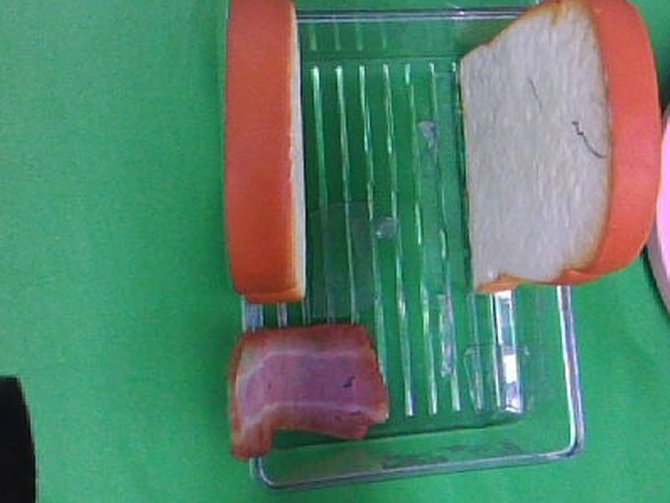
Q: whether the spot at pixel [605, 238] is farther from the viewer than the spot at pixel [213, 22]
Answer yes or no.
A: no
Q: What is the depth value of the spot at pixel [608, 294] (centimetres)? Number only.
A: 39.2
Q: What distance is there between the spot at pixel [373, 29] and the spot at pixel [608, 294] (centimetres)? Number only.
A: 16.6
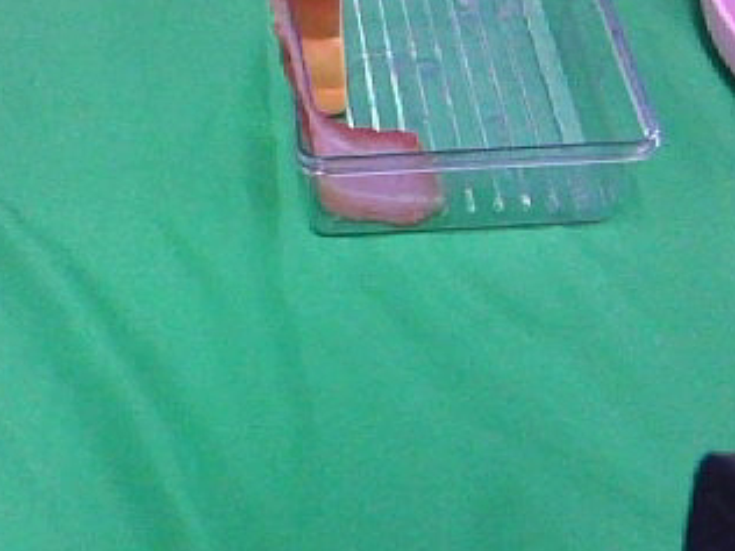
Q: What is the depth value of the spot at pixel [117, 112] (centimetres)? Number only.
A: 49.4
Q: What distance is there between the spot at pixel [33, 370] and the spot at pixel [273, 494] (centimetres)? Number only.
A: 10.0
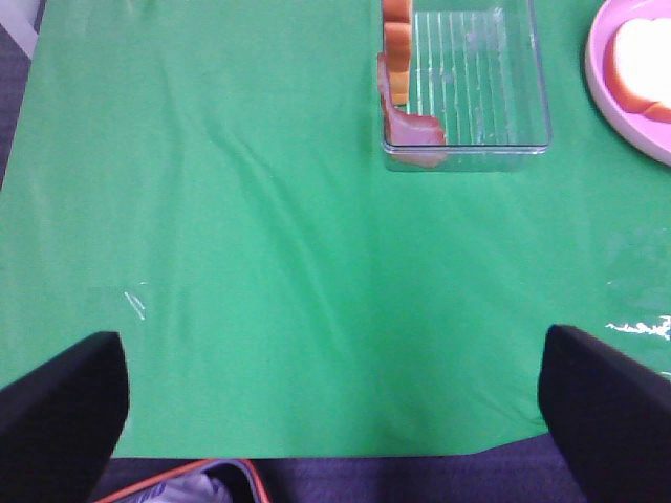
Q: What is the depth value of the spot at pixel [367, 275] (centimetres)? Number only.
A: 41.9
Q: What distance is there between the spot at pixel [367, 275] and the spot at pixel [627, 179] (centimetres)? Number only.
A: 24.0
